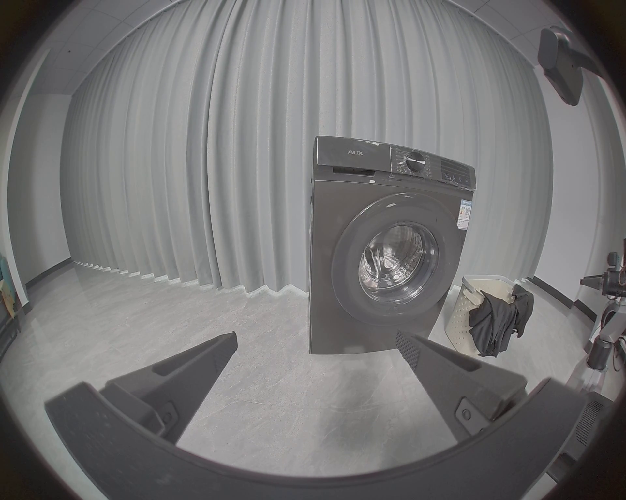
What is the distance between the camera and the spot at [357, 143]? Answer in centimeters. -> 41.6 cm.
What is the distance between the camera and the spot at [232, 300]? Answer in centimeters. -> 105.8 cm.
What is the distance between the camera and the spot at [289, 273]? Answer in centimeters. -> 116.3 cm.
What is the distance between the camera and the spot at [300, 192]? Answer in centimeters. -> 95.3 cm.
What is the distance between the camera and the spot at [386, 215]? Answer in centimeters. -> 45.7 cm.
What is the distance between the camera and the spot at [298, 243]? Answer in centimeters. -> 105.6 cm.
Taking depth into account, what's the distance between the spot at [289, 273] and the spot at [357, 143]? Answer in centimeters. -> Approximately 92.2 cm.
